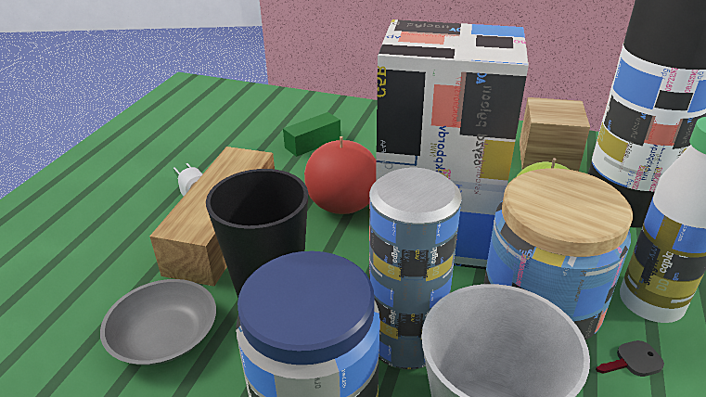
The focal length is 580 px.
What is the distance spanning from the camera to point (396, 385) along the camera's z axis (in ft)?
1.258

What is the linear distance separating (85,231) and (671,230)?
469mm

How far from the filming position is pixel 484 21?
89.8 centimetres

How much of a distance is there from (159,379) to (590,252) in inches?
11.48

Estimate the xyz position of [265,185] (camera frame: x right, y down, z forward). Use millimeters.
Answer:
(-64, -10, 425)

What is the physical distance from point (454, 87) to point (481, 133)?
0.128ft

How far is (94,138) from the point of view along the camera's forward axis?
0.650m

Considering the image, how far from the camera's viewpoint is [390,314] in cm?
36.2

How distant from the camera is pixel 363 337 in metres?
0.306

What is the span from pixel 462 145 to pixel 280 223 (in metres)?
0.139

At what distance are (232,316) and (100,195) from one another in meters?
0.220

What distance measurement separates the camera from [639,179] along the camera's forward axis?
484 mm

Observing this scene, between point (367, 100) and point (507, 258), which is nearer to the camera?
point (507, 258)

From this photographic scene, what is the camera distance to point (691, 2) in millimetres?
402

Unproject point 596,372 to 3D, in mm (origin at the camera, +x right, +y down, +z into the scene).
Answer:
(165, 117, 389)

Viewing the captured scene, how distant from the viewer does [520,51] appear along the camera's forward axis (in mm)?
382

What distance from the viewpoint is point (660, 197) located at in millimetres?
384

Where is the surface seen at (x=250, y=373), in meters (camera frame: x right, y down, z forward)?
(-0.056, 0.095, 0.315)

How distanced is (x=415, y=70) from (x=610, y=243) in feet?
0.541
